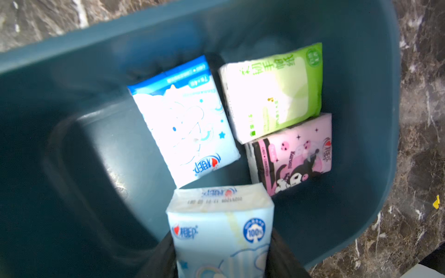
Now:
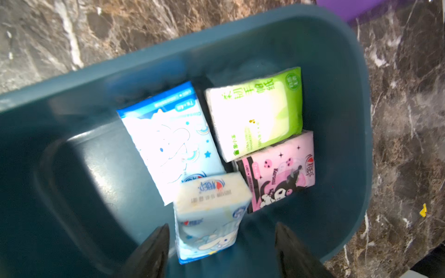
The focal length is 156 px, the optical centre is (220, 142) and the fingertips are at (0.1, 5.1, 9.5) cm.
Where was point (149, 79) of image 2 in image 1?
[161, 50]
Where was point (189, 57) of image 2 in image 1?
[203, 25]
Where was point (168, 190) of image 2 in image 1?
[180, 172]
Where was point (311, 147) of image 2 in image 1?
[329, 130]
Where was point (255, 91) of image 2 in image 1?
[275, 66]
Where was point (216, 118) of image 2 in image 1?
[230, 97]
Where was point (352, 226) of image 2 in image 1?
[370, 216]
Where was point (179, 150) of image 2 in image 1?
[192, 129]
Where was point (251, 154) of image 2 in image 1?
[267, 135]
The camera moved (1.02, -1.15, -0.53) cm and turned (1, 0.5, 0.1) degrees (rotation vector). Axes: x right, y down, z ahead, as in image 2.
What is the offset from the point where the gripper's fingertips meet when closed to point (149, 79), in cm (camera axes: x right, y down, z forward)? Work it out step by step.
Match in image 1: (161, 50)
Lens distortion: small
Corrected for the turn = (161, 50) rotated by (-1, -0.5, -0.1) degrees = (160, 53)
Parallax in y = 53 − 79 = -26 px
Pixels from centre = 53 − 142 = -89 px
Depth = (focal length × move down − pixels from centre × move ahead) ÷ parallax = (156 × (-1.15) − (-89) × (-0.53)) ÷ (-26) = (-179.4 − 47.17) ÷ (-26) = -226.57 ÷ (-26) = 8.7 cm
Right of the camera ≈ -3.9 cm
Down from the camera ≈ -3.3 cm
Offset = (right, down, depth) − fingertips = (-3.9, -3.3, 8.7) − (0.1, 5.1, 9.5) = (-4.0, -8.4, -0.8) cm
Is that point where the fingertips would close? no
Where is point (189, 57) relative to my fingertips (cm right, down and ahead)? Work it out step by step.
Match in image 1: (203, 25)
Lens distortion: small
Corrected for the turn = (203, 25) rotated by (-1, -0.5, -0.1) degrees = (202, 29)
Parallax in y = 29 − 57 = -28 px
Pixels from centre = 29 − 142 = -113 px
Depth = (focal length × move down − pixels from centre × move ahead) ÷ parallax = (156 × (-1.15) − (-113) × (-0.53)) ÷ (-28) = (-179.4 − 59.89) ÷ (-28) = -239.29 ÷ (-28) = 8.5 cm
Right of the camera ≈ -1.7 cm
Down from the camera ≈ -4.3 cm
Offset = (right, down, depth) − fingertips = (-1.7, -4.3, 8.5) − (0.1, 5.1, 9.5) = (-1.8, -9.4, -1.0) cm
Is that point where the fingertips would close? no
